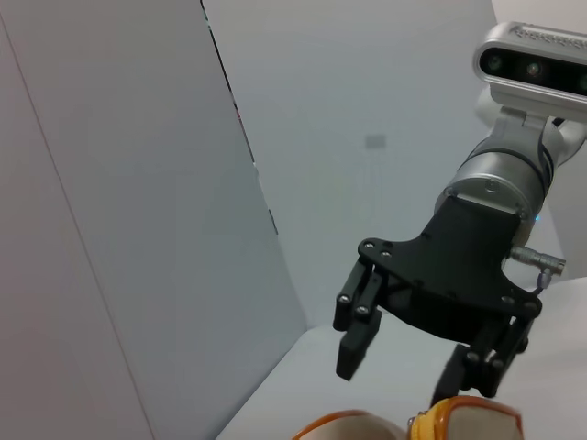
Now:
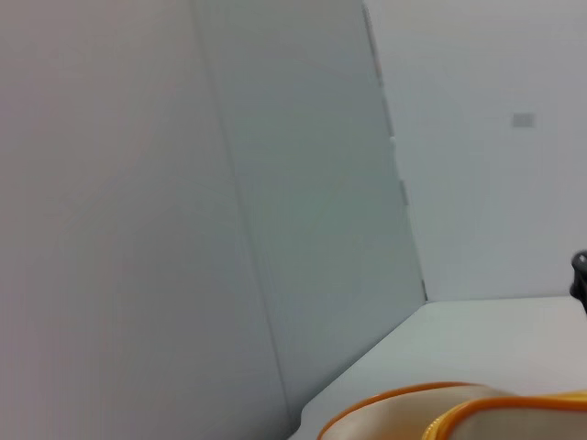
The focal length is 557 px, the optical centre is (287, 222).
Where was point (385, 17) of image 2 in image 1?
[232, 48]
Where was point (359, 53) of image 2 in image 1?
[209, 85]
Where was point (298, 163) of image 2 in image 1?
[154, 206]
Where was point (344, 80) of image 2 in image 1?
[196, 113]
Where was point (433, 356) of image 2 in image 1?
[316, 388]
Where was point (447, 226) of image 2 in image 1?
[317, 250]
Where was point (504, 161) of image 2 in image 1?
[362, 182]
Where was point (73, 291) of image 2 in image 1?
out of view
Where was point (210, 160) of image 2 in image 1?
[46, 218]
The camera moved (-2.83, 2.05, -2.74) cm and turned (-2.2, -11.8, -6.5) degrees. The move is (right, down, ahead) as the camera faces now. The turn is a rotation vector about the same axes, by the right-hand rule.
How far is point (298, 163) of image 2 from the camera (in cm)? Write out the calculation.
Match in image 1: (154, 206)
Lens distortion: small
Corrected for the turn = (154, 206) rotated by (2.2, 11.8, 6.5) degrees = (275, 177)
Shift in x = 275 - 298 = -23 px
Pixels from centre = 275 - 287 = -12 px
Depth = (focal length · move right - pixels from centre · move ahead) / shift = (557 · (-2.83) - (-12) · (-2.74)) / (-23) = (-1576.31 - 32.88) / (-23) = -1609.19 / (-23) = 70.0 cm
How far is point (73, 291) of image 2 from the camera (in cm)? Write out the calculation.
Match in image 1: out of view, so can't triangulate
Depth by eye ≈ 43.0 cm
